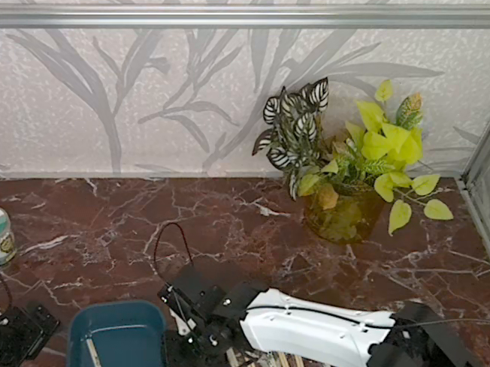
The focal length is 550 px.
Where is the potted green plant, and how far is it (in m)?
(341, 182), 0.988 m
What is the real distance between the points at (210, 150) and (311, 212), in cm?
26.1
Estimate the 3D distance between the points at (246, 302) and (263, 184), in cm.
58.6
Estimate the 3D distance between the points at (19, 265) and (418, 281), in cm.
77.4
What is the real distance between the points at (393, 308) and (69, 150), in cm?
74.3
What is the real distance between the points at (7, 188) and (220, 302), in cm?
70.1
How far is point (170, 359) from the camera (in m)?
0.81
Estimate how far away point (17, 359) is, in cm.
77.3
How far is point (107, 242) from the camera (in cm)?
112.2
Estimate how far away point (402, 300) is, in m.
1.03
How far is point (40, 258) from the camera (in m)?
1.09
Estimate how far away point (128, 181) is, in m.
1.23
